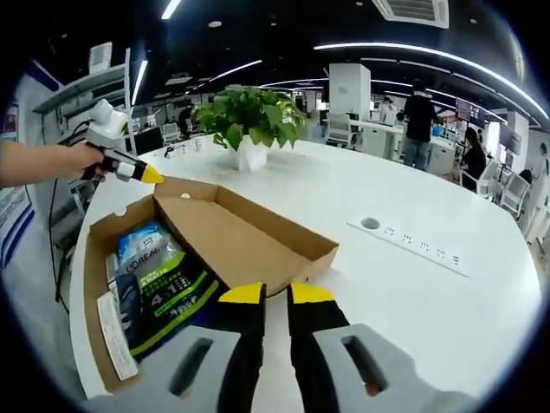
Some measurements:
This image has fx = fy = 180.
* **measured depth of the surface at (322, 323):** 6 cm
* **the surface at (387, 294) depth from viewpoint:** 20 cm
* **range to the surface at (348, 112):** 444 cm
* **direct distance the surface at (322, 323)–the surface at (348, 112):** 557 cm
